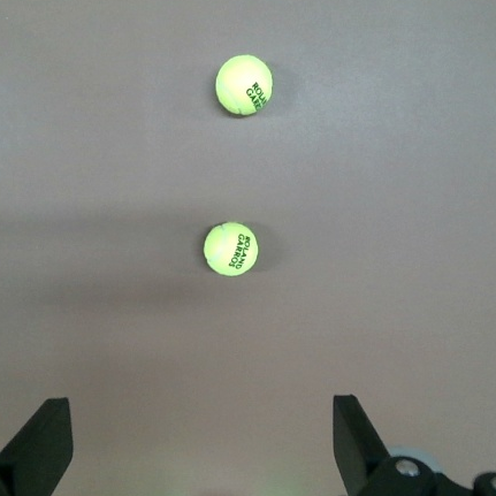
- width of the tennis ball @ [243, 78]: 6.7 cm.
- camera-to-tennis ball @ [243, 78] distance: 51.2 cm.
